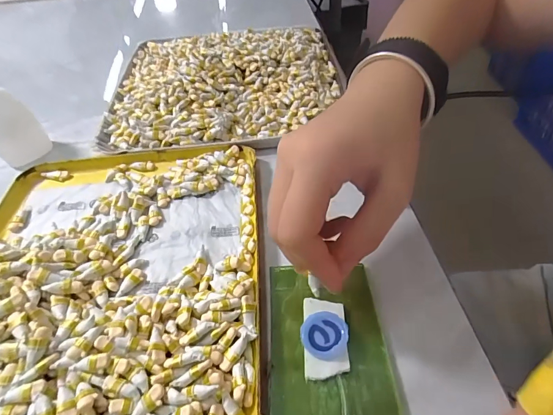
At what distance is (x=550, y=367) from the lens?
0.109 meters

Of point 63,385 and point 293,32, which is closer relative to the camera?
point 63,385

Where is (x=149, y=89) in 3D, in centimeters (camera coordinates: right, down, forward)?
(-13.0, -12.2, 39.2)

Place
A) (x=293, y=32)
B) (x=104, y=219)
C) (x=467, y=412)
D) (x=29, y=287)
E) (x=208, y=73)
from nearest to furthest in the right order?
1. (x=467, y=412)
2. (x=29, y=287)
3. (x=104, y=219)
4. (x=208, y=73)
5. (x=293, y=32)

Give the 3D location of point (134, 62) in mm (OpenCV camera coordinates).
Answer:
(-166, -171, 453)

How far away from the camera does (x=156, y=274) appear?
262 mm

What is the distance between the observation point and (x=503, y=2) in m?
0.287

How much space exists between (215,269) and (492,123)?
4.390 feet

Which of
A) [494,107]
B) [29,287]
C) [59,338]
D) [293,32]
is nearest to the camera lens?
[59,338]

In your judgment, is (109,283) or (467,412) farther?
(109,283)

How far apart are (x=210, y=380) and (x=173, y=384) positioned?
1.9 centimetres

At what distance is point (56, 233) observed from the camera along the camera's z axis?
0.283 m

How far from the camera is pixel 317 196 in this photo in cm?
17.1

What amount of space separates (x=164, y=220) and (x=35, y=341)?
114 millimetres

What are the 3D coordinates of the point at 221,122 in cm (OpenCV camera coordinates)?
(-5.0, -7.7, 34.4)

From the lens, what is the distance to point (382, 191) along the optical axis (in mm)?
188

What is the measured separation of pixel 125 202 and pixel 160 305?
0.353ft

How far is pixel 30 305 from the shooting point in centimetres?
22.3

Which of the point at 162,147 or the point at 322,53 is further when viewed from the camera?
the point at 322,53

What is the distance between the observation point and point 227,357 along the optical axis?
20.5 centimetres

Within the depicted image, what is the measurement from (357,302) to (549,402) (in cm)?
13.2

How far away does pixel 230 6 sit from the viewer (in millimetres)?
651

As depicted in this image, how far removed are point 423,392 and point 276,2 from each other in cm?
65.5
